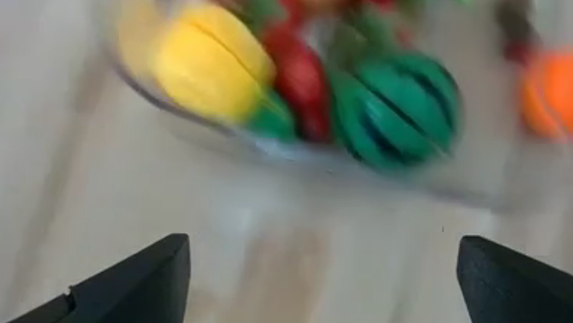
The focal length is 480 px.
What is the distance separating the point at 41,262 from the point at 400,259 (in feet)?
0.612

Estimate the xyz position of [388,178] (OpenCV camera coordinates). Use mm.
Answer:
(58, 10, 271)

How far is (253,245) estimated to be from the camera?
0.819 feet

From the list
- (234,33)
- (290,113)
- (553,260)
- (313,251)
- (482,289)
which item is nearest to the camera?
(482,289)

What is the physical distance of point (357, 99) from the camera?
224 mm

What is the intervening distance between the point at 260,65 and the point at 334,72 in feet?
0.131

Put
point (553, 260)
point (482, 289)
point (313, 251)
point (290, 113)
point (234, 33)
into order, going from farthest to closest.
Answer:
1. point (553, 260)
2. point (313, 251)
3. point (290, 113)
4. point (234, 33)
5. point (482, 289)

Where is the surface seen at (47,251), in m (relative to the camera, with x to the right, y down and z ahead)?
(-0.115, 0.044, 0.227)

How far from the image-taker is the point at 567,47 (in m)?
0.309

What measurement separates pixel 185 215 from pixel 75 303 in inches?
6.88

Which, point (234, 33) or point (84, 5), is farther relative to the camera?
point (84, 5)

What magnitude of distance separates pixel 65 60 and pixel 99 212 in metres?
0.078

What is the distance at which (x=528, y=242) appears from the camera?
0.287 meters

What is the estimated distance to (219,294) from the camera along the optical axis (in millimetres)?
243

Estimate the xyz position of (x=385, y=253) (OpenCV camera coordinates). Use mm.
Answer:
(55, 51, 265)

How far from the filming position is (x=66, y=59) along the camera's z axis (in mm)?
239

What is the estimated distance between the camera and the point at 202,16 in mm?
210

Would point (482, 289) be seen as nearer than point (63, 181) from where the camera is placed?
Yes

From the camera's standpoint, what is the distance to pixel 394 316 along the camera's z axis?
0.263 meters

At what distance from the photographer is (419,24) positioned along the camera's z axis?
11.28 inches

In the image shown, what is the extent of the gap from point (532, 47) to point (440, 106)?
4.88 inches

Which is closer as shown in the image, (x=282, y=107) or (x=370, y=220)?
(x=282, y=107)

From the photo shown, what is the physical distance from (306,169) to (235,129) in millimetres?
44
